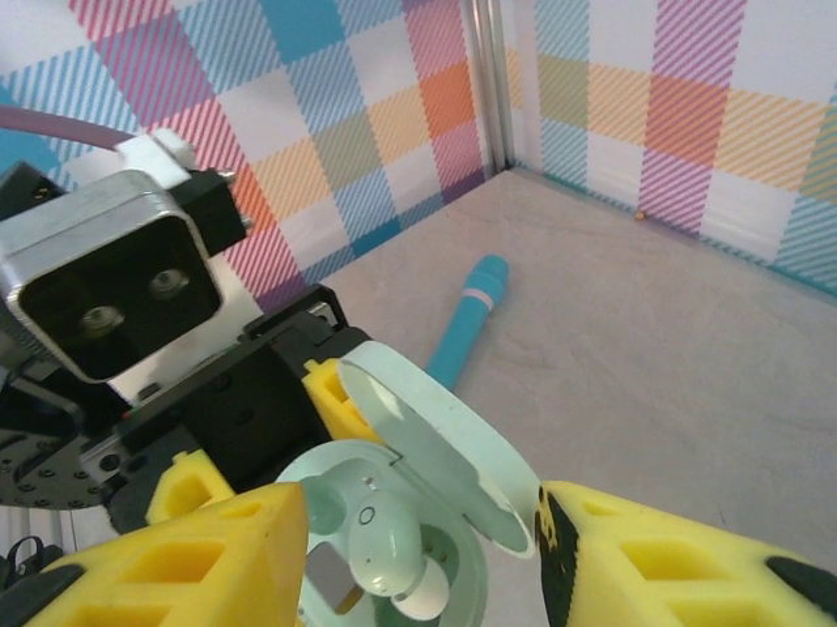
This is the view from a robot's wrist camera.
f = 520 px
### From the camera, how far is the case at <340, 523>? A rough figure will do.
122 millimetres.

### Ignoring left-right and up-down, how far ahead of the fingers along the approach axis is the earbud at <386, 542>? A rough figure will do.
7 millimetres.

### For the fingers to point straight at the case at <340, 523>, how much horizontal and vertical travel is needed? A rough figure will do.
19 millimetres to the left; 26 millimetres down.

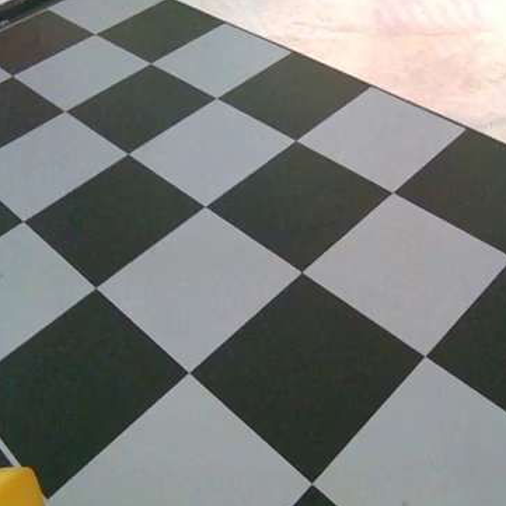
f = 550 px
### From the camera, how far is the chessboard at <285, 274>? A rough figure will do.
149 millimetres.

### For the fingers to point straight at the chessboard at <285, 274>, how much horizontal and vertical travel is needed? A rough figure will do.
7 millimetres to the left; 10 millimetres up.

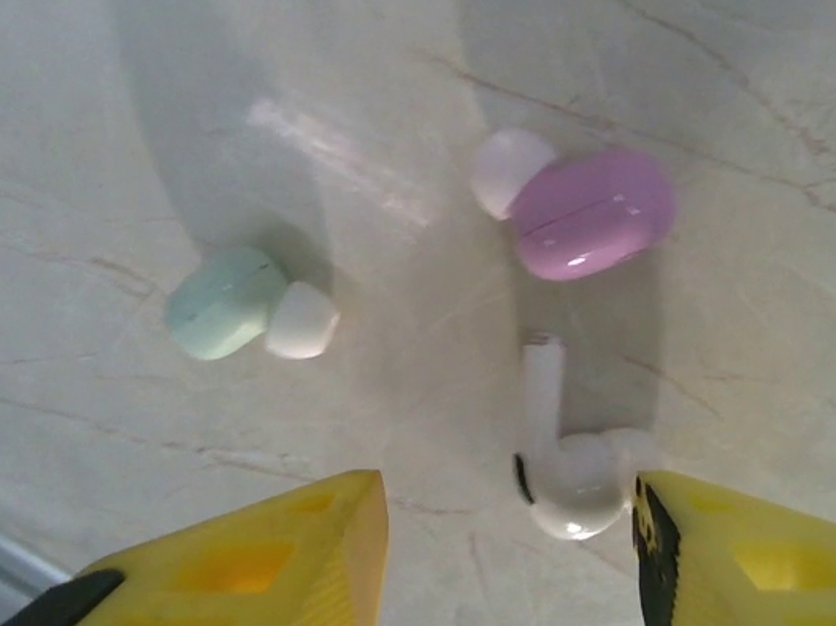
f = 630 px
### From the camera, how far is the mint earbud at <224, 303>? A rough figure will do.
96 millimetres.

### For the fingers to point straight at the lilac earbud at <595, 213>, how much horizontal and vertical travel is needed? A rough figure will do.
10 millimetres to the right; 44 millimetres up.

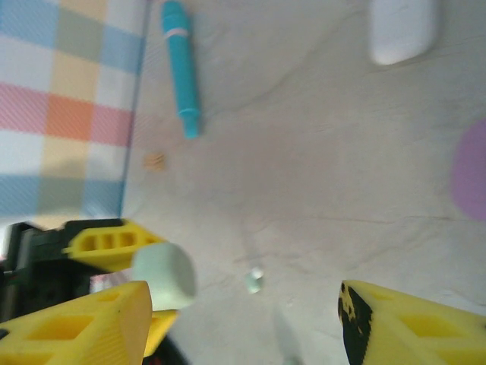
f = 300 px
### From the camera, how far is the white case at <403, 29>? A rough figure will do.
206 millimetres.

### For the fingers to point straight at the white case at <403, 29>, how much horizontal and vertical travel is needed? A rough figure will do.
112 millimetres to the right; 78 millimetres up.

